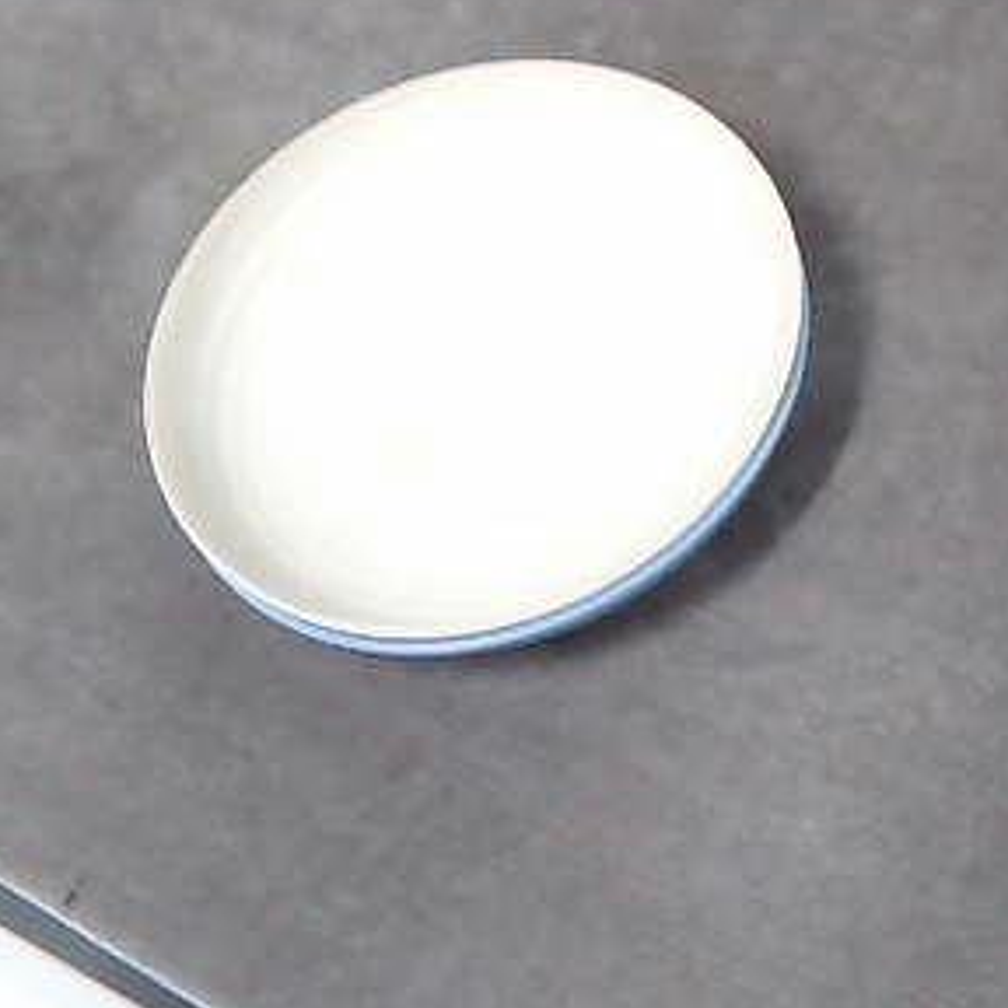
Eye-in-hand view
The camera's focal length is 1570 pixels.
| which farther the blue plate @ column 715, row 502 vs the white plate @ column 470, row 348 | The white plate. |
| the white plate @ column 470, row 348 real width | 20 cm. |
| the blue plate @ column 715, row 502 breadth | 20 cm. |
